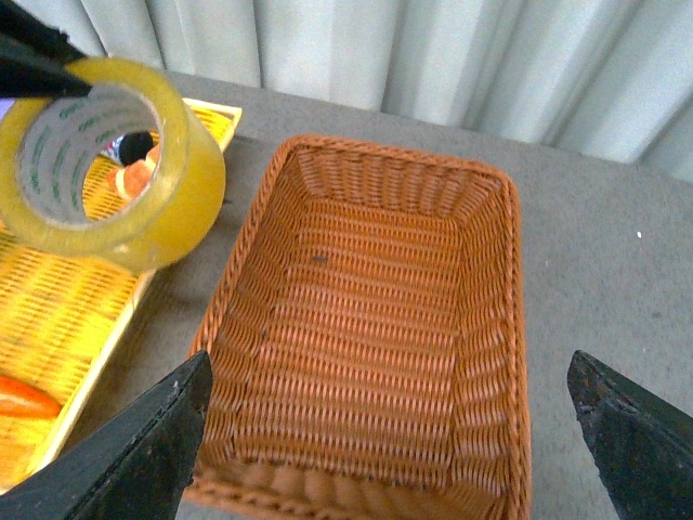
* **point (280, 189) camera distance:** 42 cm
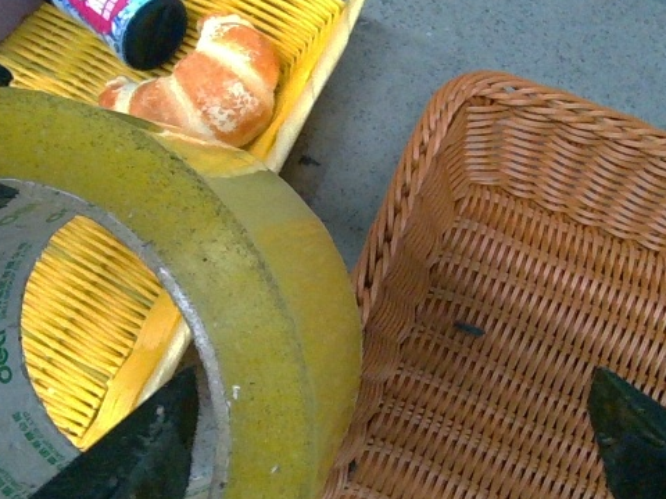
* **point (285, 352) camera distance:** 9 cm
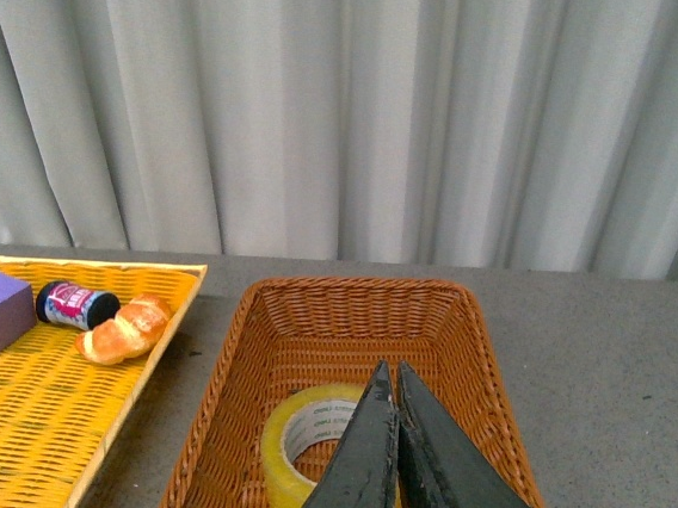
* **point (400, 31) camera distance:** 54 cm
